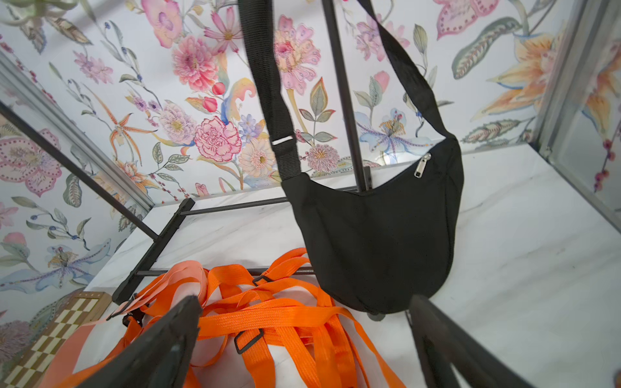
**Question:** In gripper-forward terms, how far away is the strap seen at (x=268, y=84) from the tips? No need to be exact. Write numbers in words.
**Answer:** one hundred fifty-eight millimetres

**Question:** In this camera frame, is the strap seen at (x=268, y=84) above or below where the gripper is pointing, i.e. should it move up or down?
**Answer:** up

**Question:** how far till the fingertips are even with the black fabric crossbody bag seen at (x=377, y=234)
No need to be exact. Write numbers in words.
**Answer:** two hundred two millimetres

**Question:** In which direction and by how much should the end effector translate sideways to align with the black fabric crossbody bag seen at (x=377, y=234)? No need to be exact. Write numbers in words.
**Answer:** right by one hundred ten millimetres

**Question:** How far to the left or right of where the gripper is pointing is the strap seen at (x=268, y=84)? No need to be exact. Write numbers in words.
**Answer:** left by thirty-four millimetres

